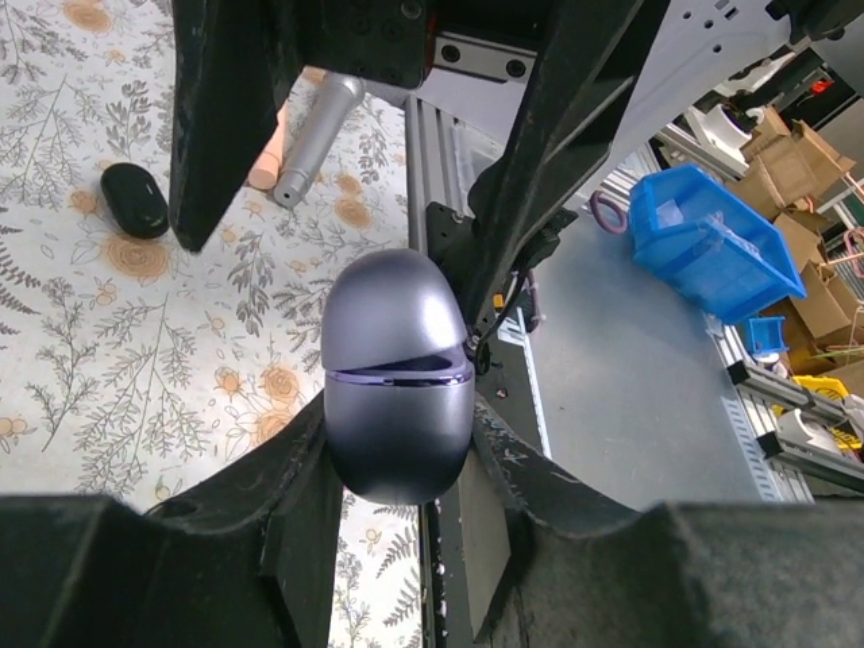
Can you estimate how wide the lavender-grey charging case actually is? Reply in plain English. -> I'd say 0.026 m.
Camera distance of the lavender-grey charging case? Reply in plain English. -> Depth: 0.095 m.
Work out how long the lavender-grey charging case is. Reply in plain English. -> I'd put the lavender-grey charging case at 0.047 m.
